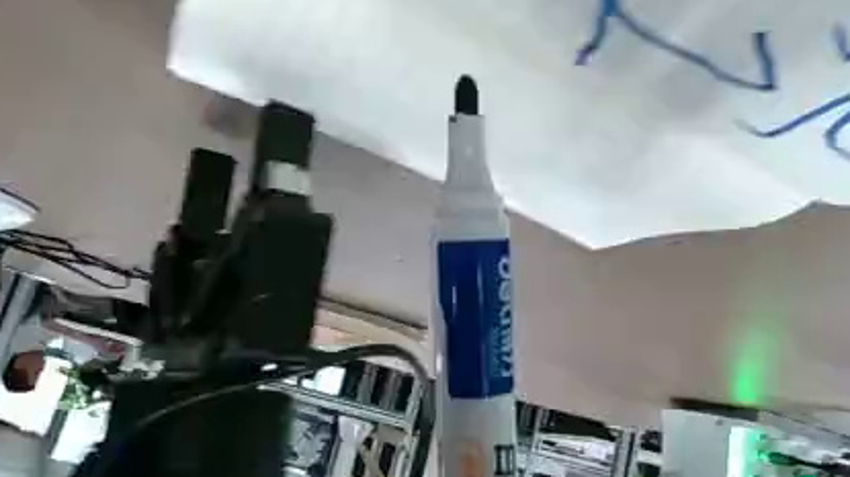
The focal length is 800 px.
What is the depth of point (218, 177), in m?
0.380
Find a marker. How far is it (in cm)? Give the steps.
Position in the image: (474, 267)
Edges: (439, 407), (515, 405)
Size in pixels = sqrt((515 - 439)**2 + (407 - 405)**2) = 76 px
True size ~ 1.3 cm
Distance = focal length * true size / size in pixels = 800 * 1.3 / 76 = 13.7 cm
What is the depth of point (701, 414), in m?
0.920
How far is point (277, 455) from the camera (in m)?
0.330
